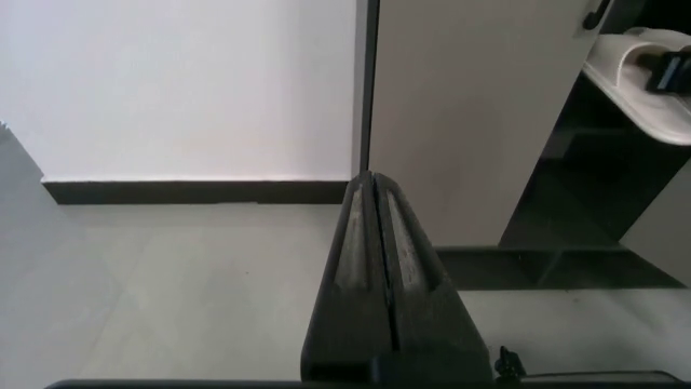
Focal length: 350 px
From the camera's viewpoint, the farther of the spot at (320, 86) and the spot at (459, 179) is the spot at (320, 86).
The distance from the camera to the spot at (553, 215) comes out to 580 millimeters.
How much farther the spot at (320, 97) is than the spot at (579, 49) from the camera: 278 millimeters.
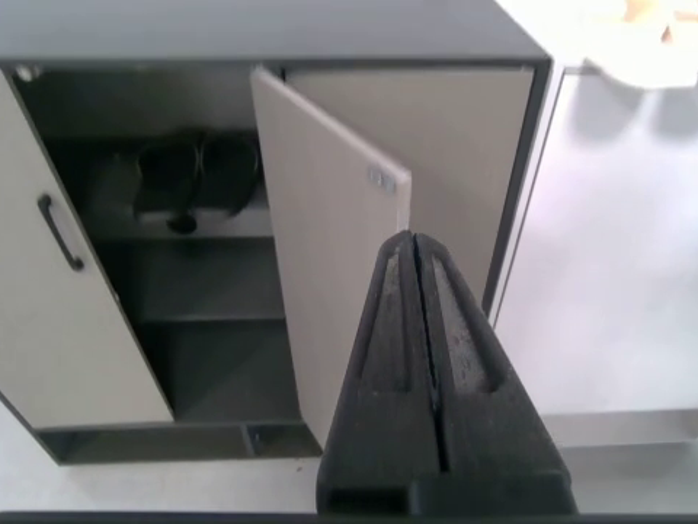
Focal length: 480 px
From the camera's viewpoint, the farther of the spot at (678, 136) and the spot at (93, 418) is the spot at (93, 418).
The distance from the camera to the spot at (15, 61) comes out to 375 millimeters.
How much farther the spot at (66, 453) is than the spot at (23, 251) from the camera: 313 millimeters.
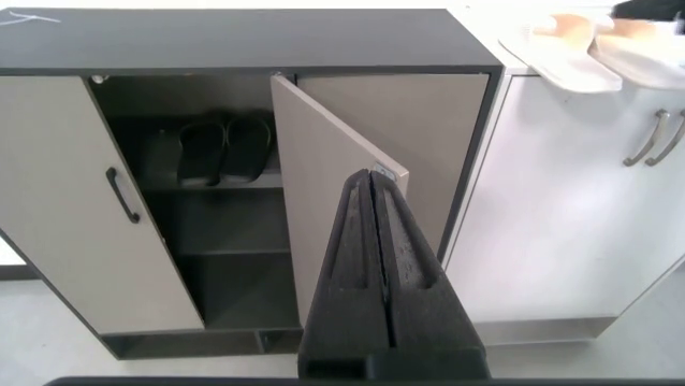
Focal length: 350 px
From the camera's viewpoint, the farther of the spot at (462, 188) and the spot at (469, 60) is the spot at (462, 188).
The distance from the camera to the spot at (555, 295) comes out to 694 millimeters.
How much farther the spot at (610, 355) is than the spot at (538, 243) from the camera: 254 millimeters.
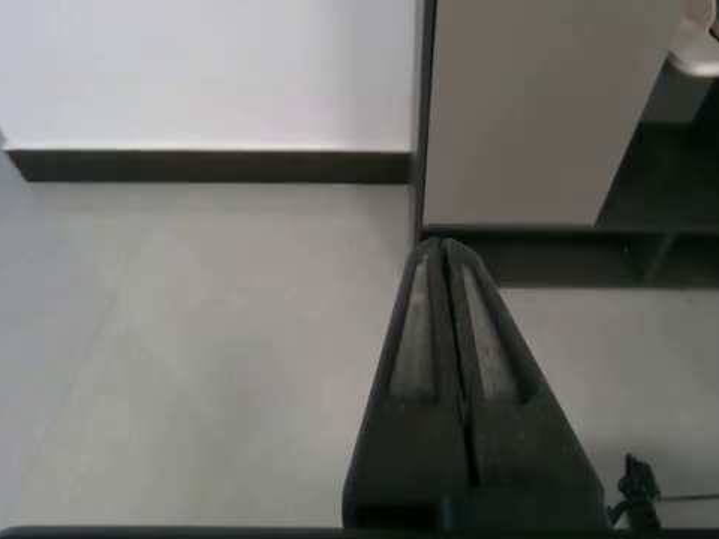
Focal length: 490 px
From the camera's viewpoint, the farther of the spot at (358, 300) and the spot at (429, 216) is the spot at (358, 300).
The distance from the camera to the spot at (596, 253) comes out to 686 millimeters.
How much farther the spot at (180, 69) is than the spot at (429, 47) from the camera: 281 millimeters.
